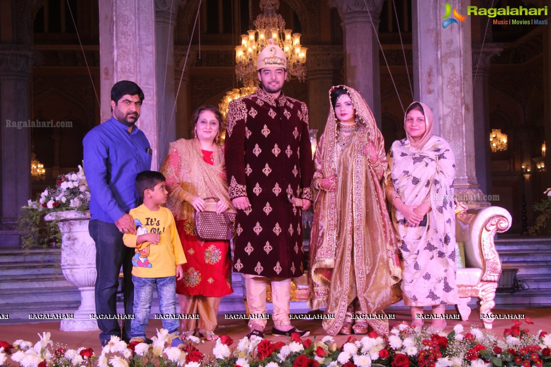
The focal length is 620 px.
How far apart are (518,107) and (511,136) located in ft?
2.77

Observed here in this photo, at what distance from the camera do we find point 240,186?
410cm

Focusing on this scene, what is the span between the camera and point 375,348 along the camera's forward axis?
2703 millimetres

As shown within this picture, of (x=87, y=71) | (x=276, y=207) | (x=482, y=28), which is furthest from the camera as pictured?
(x=87, y=71)

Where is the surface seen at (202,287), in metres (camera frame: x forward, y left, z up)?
(4.21, 0.50, -0.71)

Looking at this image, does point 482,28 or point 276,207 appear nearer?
point 276,207

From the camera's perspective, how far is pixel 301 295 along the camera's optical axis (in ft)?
15.5

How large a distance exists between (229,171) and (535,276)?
13.9ft

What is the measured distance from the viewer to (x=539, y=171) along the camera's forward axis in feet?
57.1

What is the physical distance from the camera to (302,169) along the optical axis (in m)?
4.34

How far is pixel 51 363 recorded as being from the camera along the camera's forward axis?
2.68 metres

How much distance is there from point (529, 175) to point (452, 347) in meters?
16.2

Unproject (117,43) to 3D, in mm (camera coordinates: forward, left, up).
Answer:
(6027, 1534, 1360)

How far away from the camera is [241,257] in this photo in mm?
4137

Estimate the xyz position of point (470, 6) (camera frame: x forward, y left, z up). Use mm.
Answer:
(6512, -2042, 1854)

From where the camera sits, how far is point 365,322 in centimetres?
426

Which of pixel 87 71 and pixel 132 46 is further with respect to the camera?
pixel 87 71

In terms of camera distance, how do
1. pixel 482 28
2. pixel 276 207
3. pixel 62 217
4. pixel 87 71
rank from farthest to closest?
pixel 87 71
pixel 482 28
pixel 62 217
pixel 276 207

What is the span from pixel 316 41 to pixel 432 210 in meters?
9.97

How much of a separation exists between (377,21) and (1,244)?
7.83 meters

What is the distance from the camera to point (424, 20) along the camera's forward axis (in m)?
6.46

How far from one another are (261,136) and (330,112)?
1.91 feet

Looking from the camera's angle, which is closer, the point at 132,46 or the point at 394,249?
the point at 394,249
